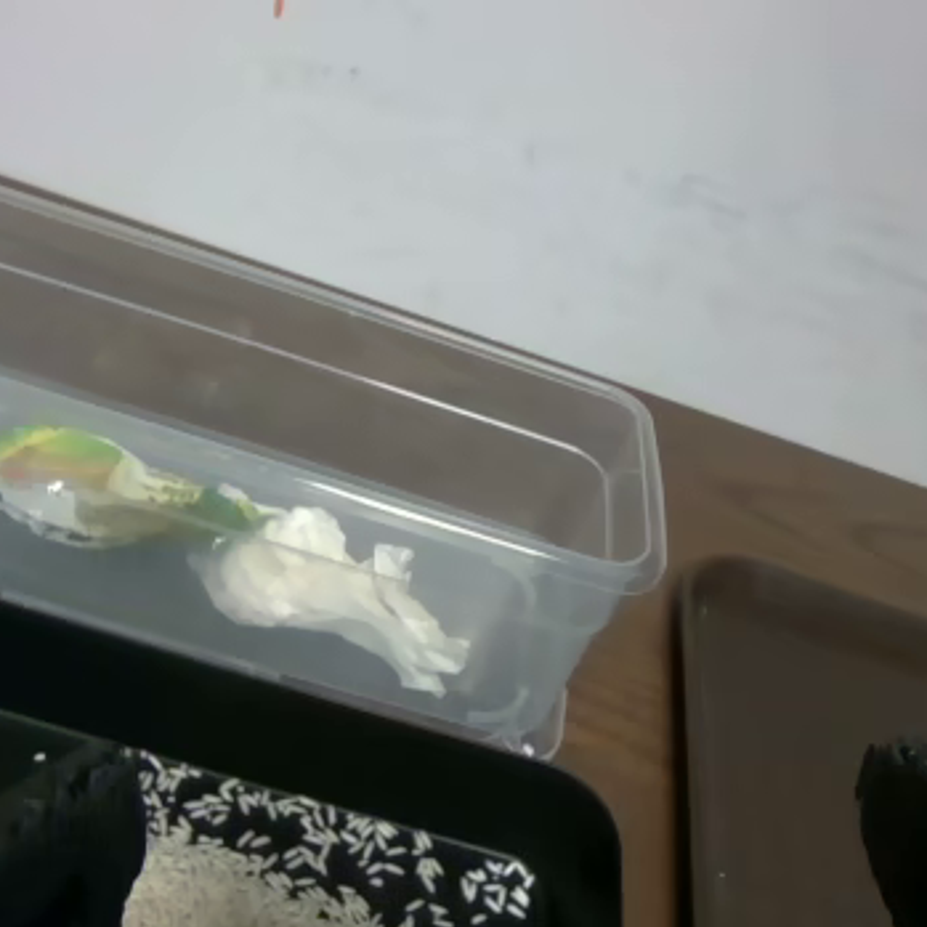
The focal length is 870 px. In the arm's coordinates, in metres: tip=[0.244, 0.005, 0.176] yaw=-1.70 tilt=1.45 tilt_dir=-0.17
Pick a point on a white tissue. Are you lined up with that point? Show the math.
White tissue: at (333, 585)
Where the gripper would land if lowered straight down: below the picture
Error right in the picture ≈ -0.017 m
Error up in the picture ≈ 0.171 m
Picture right, in the arm's axes = (cos(yaw), sin(yaw)) = (cos(-1.70), sin(-1.70)) = (-0.129, -0.992)
Picture up, in the arm's axes = (-sin(yaw), cos(yaw)) = (0.992, -0.129)
Move = error right * picture right + error up * picture up = -0.017 * (-0.129, -0.992) + 0.171 * (0.992, -0.129) = (0.172, -0.005) m
New position = tip + move = (0.244, 0.005) + (0.172, -0.005) = (0.416, 0.000) m
Distance to move = sqrt(0.172^2 + (-0.005)^2) = 0.172 m
Lined up (within 0.02 m)? 0.172 >= 0.02, so no
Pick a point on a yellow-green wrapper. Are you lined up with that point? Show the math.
Yellow-green wrapper: at (81, 482)
Where the gripper would land if lowered straight down: below the picture
Error right in the picture ≈ -0.107 m
Error up in the picture ≈ 0.176 m
Picture right, in the arm's axes = (cos(yaw), sin(yaw)) = (cos(-1.70), sin(-1.70)) = (-0.129, -0.992)
Picture up, in the arm's axes = (-sin(yaw), cos(yaw)) = (0.992, -0.129)
Move = error right * picture right + error up * picture up = -0.107 * (-0.129, -0.992) + 0.176 * (0.992, -0.129) = (0.188, 0.083) m
New position = tip + move = (0.244, 0.005) + (0.188, 0.083) = (0.432, 0.088) m
Distance to move = sqrt(0.188^2 + 0.083^2) = 0.206 m
Lined up (within 0.02 m)? 0.206 >= 0.02, so no
